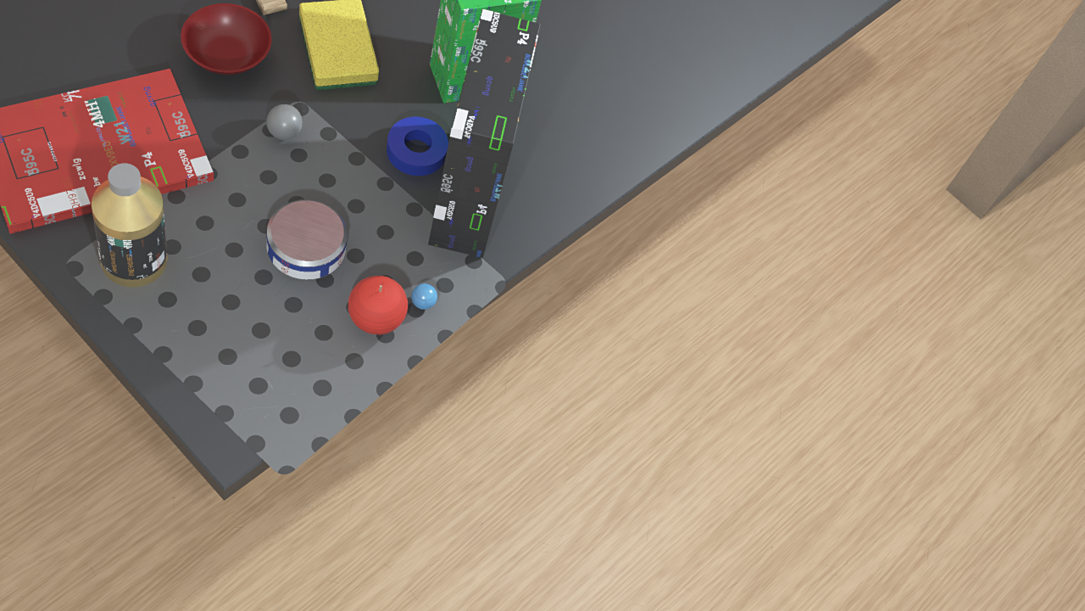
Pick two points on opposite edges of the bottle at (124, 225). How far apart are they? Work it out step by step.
Actual span ≈ 6.6 cm
Edges: (95, 228), (164, 221)
Span in pixels = √((164 - 95)² + (228 - 221)²) = 69 px
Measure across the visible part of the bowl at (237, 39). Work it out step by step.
Actual span ≈ 10.1 cm
Edges: (181, 39), (271, 39)
Span in pixels = 271 - 181 = 90 px
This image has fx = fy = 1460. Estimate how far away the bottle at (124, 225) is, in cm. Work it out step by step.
Distance from the camera = focal length · actual span / span in pixels = 1460 · 6.6 / 69 = 139.7 cm
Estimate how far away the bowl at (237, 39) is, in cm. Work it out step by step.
Distance from the camera = focal length · actual span / span in pixels = 1460 · 10.1 / 90 = 163.8 cm
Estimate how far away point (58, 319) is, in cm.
229.9
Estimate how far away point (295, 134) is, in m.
1.630
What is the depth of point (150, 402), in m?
1.459
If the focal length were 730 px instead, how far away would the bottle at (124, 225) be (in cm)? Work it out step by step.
Distance from the camera = focal length · actual span / span in pixels = 730 · 6.6 / 69 = 69.8 cm
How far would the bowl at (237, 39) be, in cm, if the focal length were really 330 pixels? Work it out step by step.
Distance from the camera = focal length · actual span / span in pixels = 330 · 10.1 / 90 = 37.0 cm
